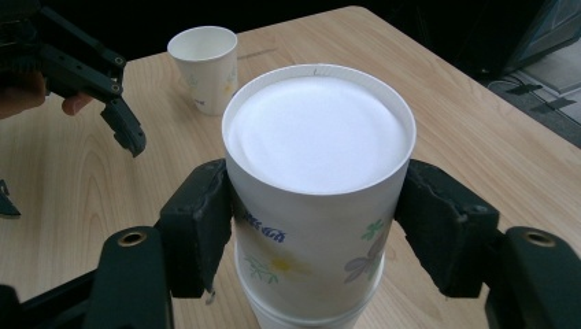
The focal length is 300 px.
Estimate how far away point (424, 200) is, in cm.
8.0
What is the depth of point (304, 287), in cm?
9.1
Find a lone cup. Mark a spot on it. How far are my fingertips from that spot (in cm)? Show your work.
Where the fingertips would meet: at (313, 181), depth: about 11.2 cm
Lone cup: at (203, 65), depth: about 29.6 cm
Forward = object depth - fingertip depth = 29.6 - 11.2 = 18.4 cm
Right of the fingertips: about -9.5 cm
Down from the fingertips: about -10.5 cm
Straight-line distance = sqrt(forward^2 + right^2 + down^2) = sqrt(18.4^2 + (-9.5)^2 + (-10.5)^2) = 23.2 cm
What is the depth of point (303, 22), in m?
0.51
